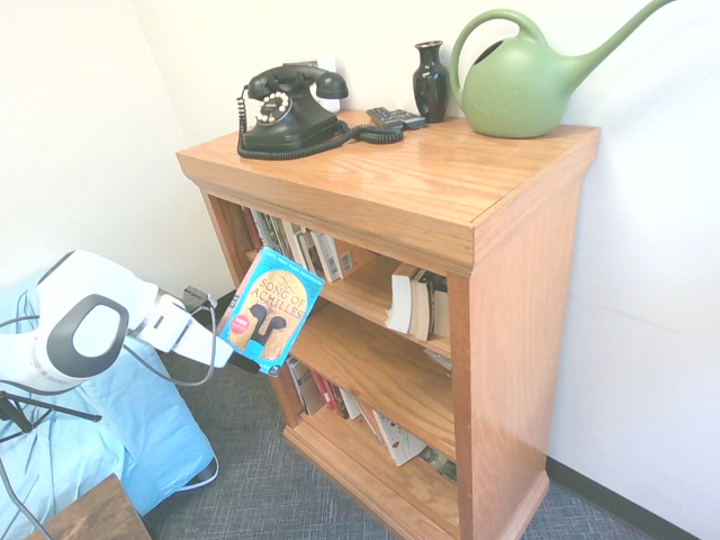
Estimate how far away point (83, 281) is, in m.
0.59
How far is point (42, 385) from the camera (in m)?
0.60
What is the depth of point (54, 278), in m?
0.57
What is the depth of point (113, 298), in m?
0.61
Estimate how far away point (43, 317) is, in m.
0.57
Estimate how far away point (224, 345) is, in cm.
65.7
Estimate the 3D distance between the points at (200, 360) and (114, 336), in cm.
11.9
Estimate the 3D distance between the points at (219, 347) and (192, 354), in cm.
3.9
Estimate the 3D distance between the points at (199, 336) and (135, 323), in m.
0.09
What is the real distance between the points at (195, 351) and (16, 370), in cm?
23.4
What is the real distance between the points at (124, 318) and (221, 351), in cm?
13.9
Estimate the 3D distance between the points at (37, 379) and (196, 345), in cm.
20.3
